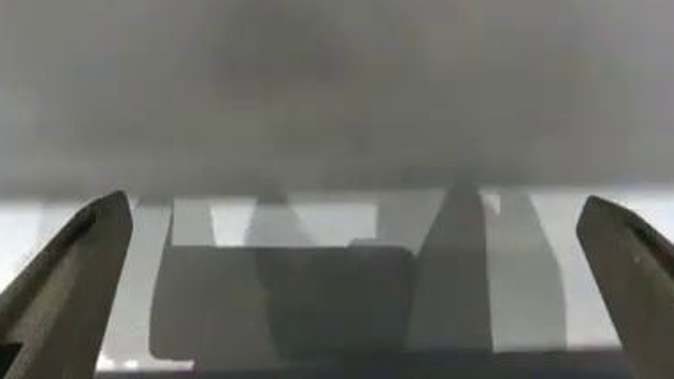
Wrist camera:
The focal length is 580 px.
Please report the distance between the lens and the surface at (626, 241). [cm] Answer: 10.8 cm
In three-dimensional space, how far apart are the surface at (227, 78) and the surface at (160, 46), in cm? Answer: 2.5 cm
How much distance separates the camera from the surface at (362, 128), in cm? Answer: 19.1 cm
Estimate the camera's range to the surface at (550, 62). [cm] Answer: 20.3 cm
